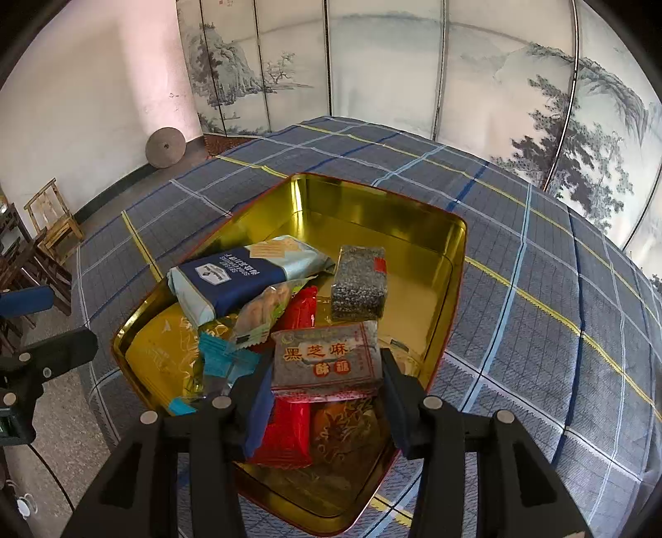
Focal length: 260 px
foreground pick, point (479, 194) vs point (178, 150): point (479, 194)
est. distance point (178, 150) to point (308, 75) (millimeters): 1969
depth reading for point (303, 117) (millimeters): 1119
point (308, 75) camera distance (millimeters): 909
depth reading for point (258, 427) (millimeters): 76
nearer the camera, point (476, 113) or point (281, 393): point (281, 393)
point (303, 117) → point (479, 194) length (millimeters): 1150
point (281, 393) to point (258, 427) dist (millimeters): 26
